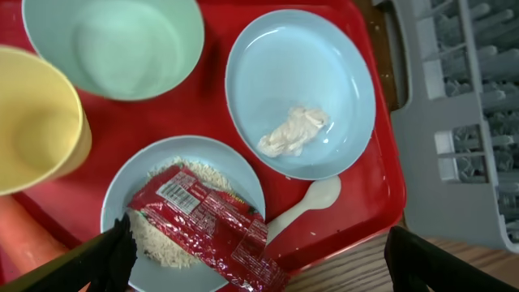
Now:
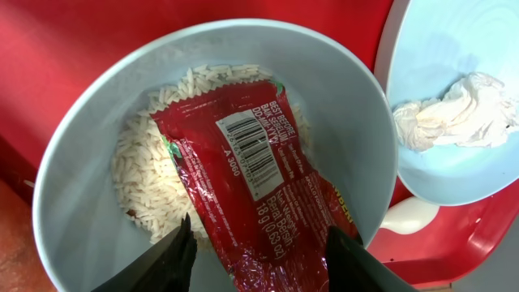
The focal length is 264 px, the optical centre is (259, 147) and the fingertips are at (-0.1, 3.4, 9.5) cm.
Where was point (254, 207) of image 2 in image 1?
[189, 217]
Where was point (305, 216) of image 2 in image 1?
[218, 211]
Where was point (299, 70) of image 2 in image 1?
[194, 150]
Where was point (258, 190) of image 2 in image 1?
[187, 209]
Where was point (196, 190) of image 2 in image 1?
[160, 225]
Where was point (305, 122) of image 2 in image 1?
[215, 170]
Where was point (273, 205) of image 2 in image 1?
[197, 213]
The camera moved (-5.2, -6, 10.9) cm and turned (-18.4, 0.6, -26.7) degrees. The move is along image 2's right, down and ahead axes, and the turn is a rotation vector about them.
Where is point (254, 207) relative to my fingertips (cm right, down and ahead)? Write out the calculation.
Match in image 1: (189, 217)
Lens distortion: small
Without the rotation = (189, 217) rotated by (18.4, -0.6, 26.7) degrees = (183, 95)
Parallax in y = 95 − 207 = -112 px
Pixels from centre = 95 − 147 = -52 px
Depth = (focal length × move down − pixels from centre × move ahead) / parallax = (264 × (-6) − (-52) × 10.9) / (-112) = (-1584 − (-566.8)) / (-112) = -1017.2 / (-112) = 9.1 cm
Right of the camera = (x − centre x) × depth / focal length = (254 − 259) × 9.1 / 264 = -0.2 cm
Down from the camera = (y − centre y) × depth / focal length = (207 − 147) × 9.1 / 264 = 2.1 cm
From the fingertips = (right, down, depth) − fingertips = (-0.2, 2.1, 9.1) − (-0.1, 3.4, 9.5) = (-0.1, -1.3, -0.4) cm
Would the fingertips close on that exact spot? maybe
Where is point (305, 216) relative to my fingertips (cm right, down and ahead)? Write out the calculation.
Match in image 1: (218, 211)
Lens distortion: small
Without the rotation = (218, 211) rotated by (18.4, -0.6, 26.7) degrees = (211, 102)
Parallax in y = 102 − 216 = -114 px
Pixels from centre = 102 − 147 = -45 px
Depth = (focal length × move down − pixels from centre × move ahead) / parallax = (264 × (-6) − (-45) × 10.9) / (-114) = (-1584 − (-490.5)) / (-114) = -1093.5 / (-114) = 9.6 cm
Right of the camera = (x − centre x) × depth / focal length = (305 − 259) × 9.6 / 264 = 1.7 cm
Down from the camera = (y − centre y) × depth / focal length = (216 − 147) × 9.6 / 264 = 2.5 cm
From the fingertips = (right, down, depth) − fingertips = (1.7, 2.5, 9.6) − (-0.1, 3.4, 9.5) = (1.8, -0.9, 0.1) cm
Would the fingertips close on that exact spot? yes
